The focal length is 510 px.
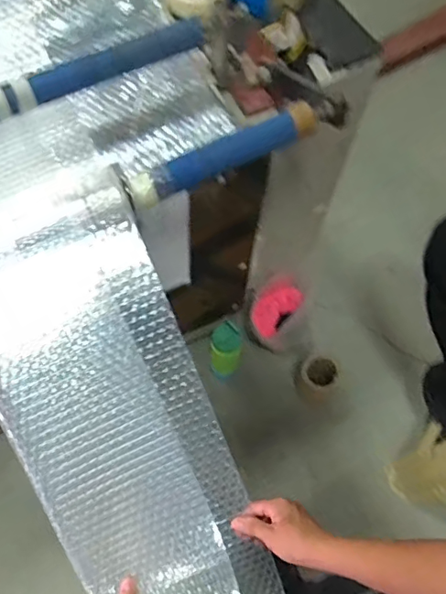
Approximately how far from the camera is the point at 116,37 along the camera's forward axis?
779 millimetres

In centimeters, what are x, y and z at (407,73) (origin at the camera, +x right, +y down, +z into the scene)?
(57.4, -68.3, 183.3)

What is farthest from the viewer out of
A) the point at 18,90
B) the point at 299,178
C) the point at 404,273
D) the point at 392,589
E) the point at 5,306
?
the point at 404,273

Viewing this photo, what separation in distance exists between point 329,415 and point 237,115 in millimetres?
804

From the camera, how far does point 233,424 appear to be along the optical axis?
51.74 inches

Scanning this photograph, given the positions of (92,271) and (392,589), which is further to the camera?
(92,271)

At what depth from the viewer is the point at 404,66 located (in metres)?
1.828

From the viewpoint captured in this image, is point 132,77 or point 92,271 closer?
point 92,271

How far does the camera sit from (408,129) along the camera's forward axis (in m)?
1.907

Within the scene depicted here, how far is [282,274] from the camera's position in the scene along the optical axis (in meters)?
1.245

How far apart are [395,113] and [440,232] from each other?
3.732 feet

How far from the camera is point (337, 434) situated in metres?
1.299

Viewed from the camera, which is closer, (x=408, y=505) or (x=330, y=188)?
(x=330, y=188)

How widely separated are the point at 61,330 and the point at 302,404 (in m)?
0.896

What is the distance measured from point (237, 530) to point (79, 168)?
50.5 centimetres

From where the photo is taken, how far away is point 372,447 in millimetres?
1288

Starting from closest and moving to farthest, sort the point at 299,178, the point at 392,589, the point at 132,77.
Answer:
the point at 392,589, the point at 132,77, the point at 299,178

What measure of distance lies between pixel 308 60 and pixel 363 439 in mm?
882

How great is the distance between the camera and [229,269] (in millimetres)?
1049

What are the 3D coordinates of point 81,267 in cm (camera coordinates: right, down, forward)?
(-15.4, -2.8, 55.5)

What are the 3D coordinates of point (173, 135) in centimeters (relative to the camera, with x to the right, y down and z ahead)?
(-7.0, -20.8, 72.7)

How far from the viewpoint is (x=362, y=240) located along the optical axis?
148.7 cm

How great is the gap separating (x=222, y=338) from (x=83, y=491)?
685 mm
